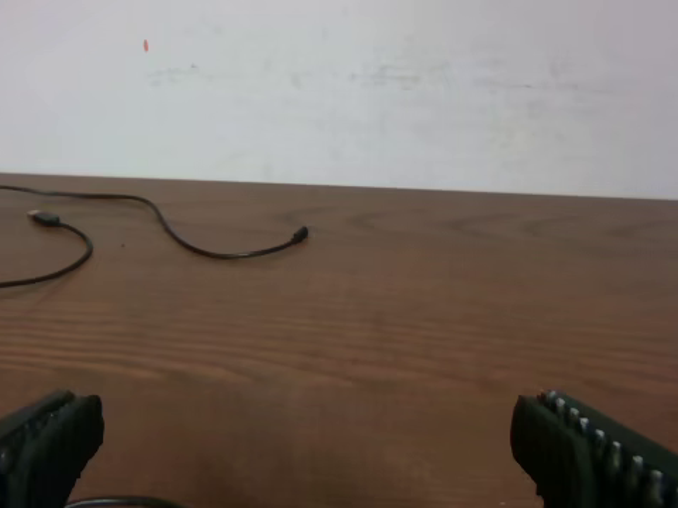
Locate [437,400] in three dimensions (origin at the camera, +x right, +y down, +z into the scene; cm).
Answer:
(6.6, 10.0, 31.7)

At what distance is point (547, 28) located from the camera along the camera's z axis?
1.755 feet

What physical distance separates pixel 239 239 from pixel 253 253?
34mm

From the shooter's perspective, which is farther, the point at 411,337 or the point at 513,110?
the point at 513,110

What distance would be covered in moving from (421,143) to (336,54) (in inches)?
6.01

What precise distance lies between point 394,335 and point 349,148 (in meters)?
0.301

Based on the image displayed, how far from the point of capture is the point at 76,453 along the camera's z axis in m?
0.091

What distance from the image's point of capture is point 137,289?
1.292 feet

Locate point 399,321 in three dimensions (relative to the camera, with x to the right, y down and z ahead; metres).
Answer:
(0.049, 0.056, 0.387)

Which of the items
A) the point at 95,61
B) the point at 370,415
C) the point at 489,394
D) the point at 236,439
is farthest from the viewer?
the point at 95,61

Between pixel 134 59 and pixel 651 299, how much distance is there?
0.605 metres

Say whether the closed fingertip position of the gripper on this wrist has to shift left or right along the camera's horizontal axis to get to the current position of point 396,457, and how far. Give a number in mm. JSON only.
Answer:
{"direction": "right", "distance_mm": 41}

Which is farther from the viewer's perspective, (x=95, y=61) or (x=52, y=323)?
(x=95, y=61)

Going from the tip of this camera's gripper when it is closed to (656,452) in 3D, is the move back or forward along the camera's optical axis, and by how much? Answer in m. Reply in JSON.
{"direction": "back", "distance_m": 0.024}

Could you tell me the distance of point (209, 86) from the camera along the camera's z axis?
1.795 ft

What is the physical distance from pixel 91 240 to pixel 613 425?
48.5cm

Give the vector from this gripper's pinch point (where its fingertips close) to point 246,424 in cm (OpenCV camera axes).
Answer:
(-5.2, 7.4, 19.2)

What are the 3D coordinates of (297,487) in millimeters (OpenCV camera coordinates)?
(-24, 131, 254)

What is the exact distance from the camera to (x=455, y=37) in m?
0.534

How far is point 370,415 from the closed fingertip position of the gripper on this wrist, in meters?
0.220

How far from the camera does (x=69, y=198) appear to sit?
534mm

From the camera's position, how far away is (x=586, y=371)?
1.158ft

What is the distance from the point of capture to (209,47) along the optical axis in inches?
20.67

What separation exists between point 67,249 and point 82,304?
10.1 centimetres

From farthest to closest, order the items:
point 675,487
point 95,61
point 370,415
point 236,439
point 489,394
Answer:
point 95,61
point 489,394
point 370,415
point 236,439
point 675,487

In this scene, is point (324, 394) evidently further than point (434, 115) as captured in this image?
No

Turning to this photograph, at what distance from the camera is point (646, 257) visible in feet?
1.679
